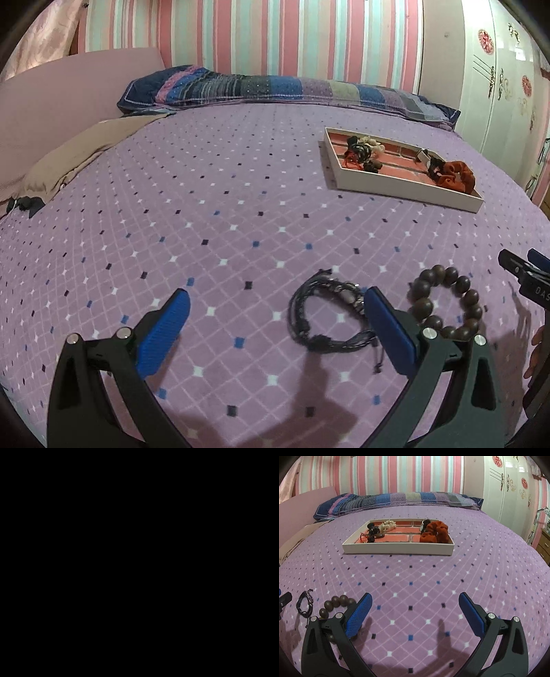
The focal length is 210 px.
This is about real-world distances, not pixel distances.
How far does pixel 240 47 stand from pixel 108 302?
183.3cm

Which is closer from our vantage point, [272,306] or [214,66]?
[272,306]

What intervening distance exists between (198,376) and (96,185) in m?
0.440

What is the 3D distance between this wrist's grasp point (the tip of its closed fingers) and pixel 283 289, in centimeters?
4.6

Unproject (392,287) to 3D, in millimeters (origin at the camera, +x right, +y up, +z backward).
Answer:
(112, -59, -176)

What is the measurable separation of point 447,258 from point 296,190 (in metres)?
0.229

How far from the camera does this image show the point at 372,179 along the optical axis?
288 millimetres

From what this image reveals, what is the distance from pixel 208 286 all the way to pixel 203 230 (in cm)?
7.5

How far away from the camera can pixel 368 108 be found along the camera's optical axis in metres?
0.954

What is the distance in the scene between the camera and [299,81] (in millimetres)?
946

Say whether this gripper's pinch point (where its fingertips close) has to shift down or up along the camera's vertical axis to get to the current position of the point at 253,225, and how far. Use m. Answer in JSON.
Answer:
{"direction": "up", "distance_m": 0.036}

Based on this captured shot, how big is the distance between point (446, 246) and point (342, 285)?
17.9cm

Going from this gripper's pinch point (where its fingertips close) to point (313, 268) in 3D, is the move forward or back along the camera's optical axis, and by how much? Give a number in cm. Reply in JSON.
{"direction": "forward", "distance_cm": 6.1}

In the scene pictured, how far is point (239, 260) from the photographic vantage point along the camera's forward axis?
195mm

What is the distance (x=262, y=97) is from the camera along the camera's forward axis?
3.098ft

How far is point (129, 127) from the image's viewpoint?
2.125 ft

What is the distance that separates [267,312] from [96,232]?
0.258m

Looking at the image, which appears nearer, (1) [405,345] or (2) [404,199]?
(1) [405,345]

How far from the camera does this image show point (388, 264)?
0.651 ft

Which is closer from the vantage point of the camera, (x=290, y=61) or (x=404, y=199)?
(x=404, y=199)

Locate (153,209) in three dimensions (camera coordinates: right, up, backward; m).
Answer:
(-0.169, 0.023, -0.258)

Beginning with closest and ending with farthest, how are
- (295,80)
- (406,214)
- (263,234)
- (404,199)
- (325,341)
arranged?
(325,341), (263,234), (406,214), (404,199), (295,80)

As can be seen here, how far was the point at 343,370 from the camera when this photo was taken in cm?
12.2

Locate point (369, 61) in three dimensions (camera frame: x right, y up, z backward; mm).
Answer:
(771, 1354, -1224)

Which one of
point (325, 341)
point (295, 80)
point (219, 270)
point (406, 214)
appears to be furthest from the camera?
point (295, 80)

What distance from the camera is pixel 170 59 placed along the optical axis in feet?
3.991

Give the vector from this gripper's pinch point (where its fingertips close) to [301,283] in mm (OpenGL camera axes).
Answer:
(23, -14, -47)
